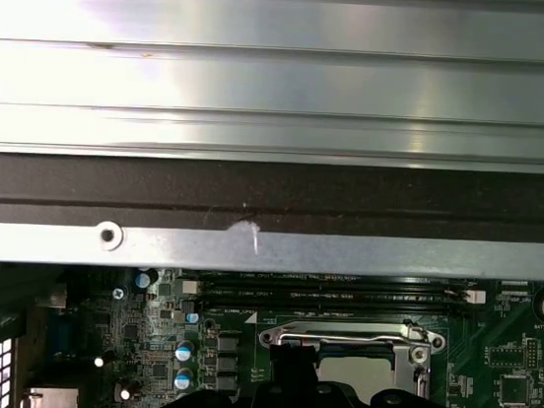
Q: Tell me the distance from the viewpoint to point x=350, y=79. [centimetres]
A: Roughly 24.6 cm.
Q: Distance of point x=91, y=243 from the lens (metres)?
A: The depth is 0.065 m.
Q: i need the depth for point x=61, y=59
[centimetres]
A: 24.1 cm.
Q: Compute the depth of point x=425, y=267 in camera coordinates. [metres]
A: Approximately 0.067 m.
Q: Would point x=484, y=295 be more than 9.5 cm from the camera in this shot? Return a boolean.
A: True
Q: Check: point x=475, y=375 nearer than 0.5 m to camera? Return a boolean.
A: True
